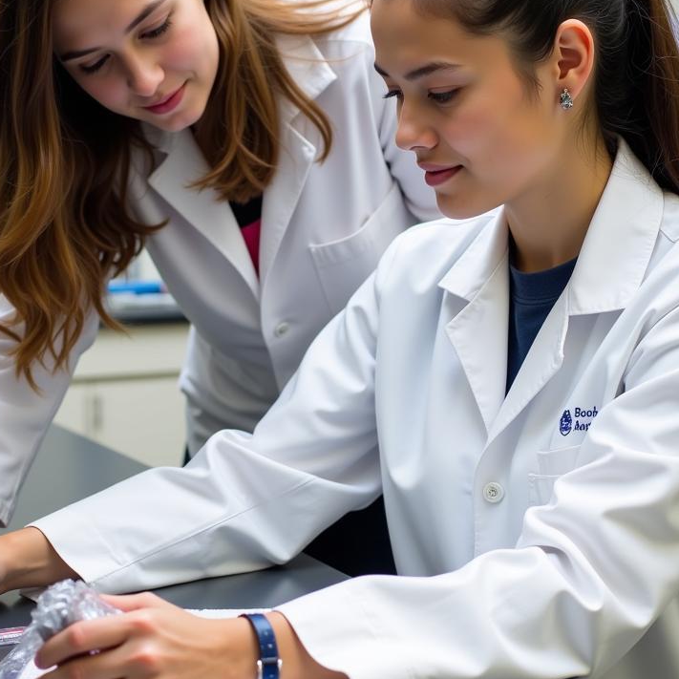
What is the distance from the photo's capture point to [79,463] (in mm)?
1871

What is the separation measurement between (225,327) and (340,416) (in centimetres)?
47

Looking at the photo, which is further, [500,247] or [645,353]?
[500,247]

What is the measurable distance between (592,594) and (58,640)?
0.43m

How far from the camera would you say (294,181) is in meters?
1.76

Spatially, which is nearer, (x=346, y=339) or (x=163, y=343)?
(x=346, y=339)

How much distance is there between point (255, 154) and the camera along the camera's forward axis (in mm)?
1727

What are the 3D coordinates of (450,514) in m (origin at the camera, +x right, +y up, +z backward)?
(0.12, -0.18, -1.29)

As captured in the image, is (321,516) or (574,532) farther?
(321,516)

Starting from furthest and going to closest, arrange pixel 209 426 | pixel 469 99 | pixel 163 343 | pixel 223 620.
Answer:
pixel 163 343, pixel 209 426, pixel 469 99, pixel 223 620

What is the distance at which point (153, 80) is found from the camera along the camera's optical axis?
146 cm

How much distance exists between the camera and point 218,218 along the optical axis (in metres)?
1.76

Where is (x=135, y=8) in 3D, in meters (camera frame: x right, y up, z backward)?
(-0.24, 0.40, -1.44)

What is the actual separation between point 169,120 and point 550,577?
0.83m

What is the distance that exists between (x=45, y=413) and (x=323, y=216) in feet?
1.61

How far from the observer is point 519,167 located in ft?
4.04

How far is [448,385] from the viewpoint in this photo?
4.38 ft

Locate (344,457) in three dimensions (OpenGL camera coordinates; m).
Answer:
(0.01, -0.14, -1.41)

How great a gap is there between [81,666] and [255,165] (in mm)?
956

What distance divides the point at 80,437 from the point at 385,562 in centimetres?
71

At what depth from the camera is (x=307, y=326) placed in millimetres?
1802

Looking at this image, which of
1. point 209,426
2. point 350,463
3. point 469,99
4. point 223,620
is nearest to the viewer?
point 223,620

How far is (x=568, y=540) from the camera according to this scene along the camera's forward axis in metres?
1.03
